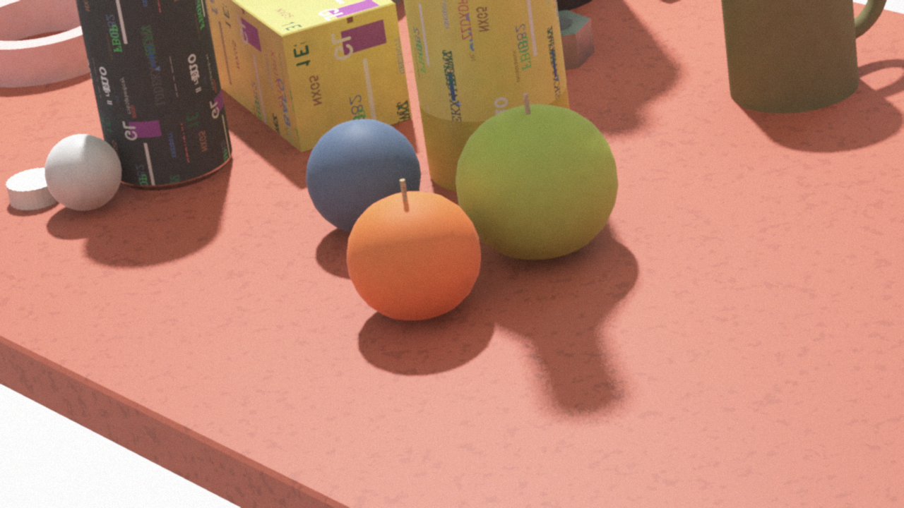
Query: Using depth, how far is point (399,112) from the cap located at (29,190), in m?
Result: 0.2 m
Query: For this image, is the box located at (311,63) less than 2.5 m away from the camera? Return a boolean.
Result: True
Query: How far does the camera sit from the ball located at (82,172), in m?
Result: 1.4 m
